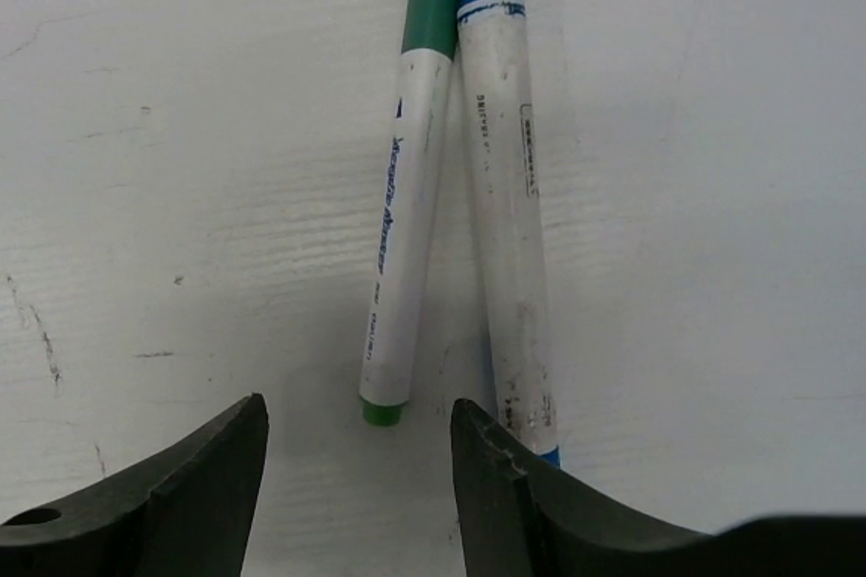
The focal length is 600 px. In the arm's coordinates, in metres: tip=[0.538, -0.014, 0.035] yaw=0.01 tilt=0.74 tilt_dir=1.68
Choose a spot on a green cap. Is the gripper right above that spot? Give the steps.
Green cap: at (427, 18)
Going straight down, the gripper lands at: (361, 403)
Offset right in the picture ≈ 0.016 m
Offset up in the picture ≈ 0.094 m
Picture right, in the arm's axes = (cos(yaw), sin(yaw)) = (cos(0.01), sin(0.01)) = (1.000, 0.010)
Picture up, in the arm's axes = (-sin(yaw), cos(yaw)) = (-0.010, 1.000)
Move = offset right × picture right + offset up × picture up = 0.016 × (1.000, 0.010) + 0.094 × (-0.010, 1.000) = (0.015, 0.094) m
Target = tip + move = (0.538, -0.014) + (0.015, 0.094) = (0.553, 0.080) m
Distance to move = √(0.015² + 0.094²) = 0.095 m
Lined up (within 0.02 m)? 0.095 ≥ 0.02, so no
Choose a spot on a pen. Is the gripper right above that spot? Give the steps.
Pen: at (497, 103)
Going straight down, the gripper lands at: (361, 403)
Offset right in the picture ≈ 0.033 m
Offset up in the picture ≈ 0.074 m
Picture right, in the arm's axes = (cos(yaw), sin(yaw)) = (cos(0.01), sin(0.01)) = (1.000, 0.010)
Picture up, in the arm's axes = (-sin(yaw), cos(yaw)) = (-0.010, 1.000)
Move = offset right × picture right + offset up × picture up = 0.033 × (1.000, 0.010) + 0.074 × (-0.010, 1.000) = (0.032, 0.074) m
Target = tip + move = (0.538, -0.014) + (0.032, 0.074) = (0.570, 0.060) m
Distance to move = √(0.032² + 0.074²) = 0.081 m
Lined up (within 0.02 m)? 0.081 ≥ 0.02, so no
